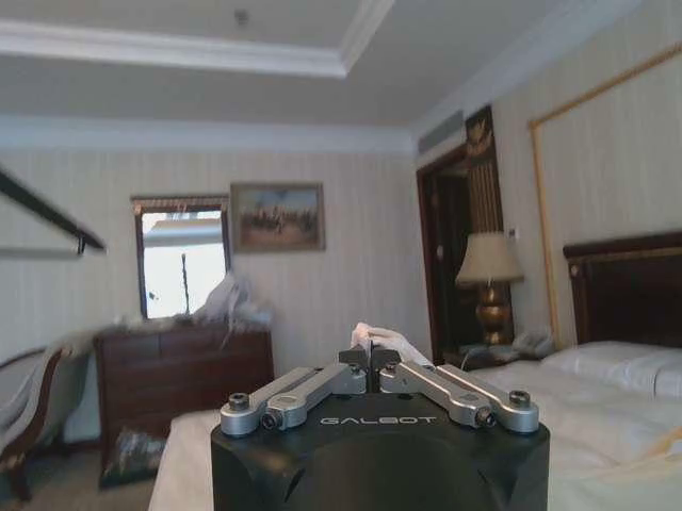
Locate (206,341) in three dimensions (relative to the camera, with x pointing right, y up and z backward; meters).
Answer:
(-0.954, -0.557, -2.921)

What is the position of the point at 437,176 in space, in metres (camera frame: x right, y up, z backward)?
(0.875, 0.792, -3.904)

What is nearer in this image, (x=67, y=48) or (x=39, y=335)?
(x=67, y=48)

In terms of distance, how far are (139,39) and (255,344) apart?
2052mm

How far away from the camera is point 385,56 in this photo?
2.674 m

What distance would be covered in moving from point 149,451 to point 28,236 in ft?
5.896

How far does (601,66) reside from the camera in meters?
2.146

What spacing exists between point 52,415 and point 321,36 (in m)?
2.838

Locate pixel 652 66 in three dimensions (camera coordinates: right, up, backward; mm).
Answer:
(1413, 891, -1906)

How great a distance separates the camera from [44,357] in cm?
241.5

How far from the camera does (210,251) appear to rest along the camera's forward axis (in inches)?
134.12

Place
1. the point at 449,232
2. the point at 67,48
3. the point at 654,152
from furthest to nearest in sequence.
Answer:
the point at 449,232, the point at 67,48, the point at 654,152

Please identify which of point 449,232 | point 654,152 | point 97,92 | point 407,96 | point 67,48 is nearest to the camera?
point 654,152

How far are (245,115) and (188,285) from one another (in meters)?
1.447

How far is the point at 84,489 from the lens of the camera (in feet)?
8.025

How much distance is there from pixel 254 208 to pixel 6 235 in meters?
1.785

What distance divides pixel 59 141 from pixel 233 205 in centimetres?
136.4

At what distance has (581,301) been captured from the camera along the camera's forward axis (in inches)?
88.97

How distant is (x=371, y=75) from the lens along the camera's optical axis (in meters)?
2.901

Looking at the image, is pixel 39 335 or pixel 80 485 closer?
pixel 80 485

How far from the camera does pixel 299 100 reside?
320.7 cm

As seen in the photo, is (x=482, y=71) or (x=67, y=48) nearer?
(x=67, y=48)

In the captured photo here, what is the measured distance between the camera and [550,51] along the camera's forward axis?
2436 mm
